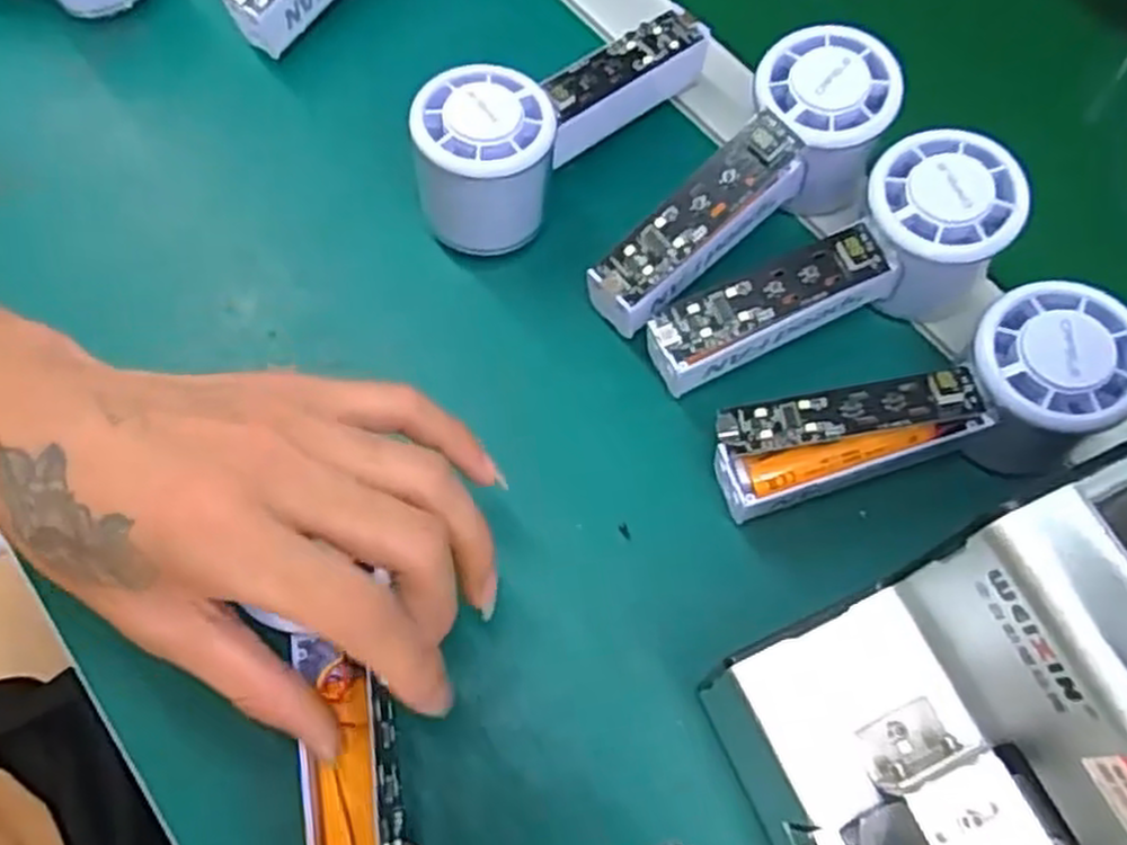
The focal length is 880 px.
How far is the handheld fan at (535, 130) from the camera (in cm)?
38.4
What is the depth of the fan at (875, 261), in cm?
34.9
